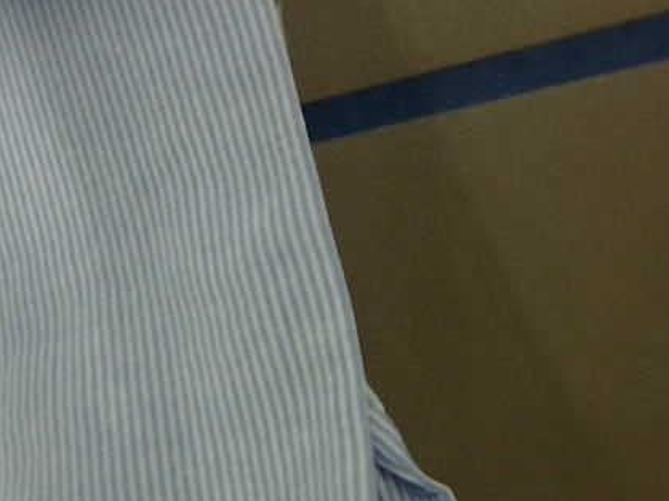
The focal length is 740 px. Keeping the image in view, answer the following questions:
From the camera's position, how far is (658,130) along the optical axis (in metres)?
0.162

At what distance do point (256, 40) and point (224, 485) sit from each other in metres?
0.104

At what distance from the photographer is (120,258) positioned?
7.21 inches

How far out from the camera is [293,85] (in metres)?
0.169

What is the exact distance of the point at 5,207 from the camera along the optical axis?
0.620ft

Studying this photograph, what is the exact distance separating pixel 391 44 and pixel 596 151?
0.052 m

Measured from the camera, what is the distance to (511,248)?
16.9cm

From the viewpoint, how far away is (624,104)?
0.536 feet

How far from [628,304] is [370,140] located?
6.8 centimetres

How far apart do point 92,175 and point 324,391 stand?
0.079 metres

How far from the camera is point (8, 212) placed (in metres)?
0.189

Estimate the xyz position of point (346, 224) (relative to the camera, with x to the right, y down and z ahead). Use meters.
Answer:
(0.003, -0.006, 0.177)

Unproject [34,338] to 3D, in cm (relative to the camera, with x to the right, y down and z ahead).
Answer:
(-7.7, 2.3, 18.8)

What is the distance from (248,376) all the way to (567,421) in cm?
7.3

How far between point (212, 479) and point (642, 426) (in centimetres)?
9.8

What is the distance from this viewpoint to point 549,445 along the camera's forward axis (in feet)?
0.556

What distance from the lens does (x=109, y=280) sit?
18.4 centimetres

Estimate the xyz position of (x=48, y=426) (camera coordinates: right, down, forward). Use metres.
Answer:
(-0.072, 0.044, 0.183)
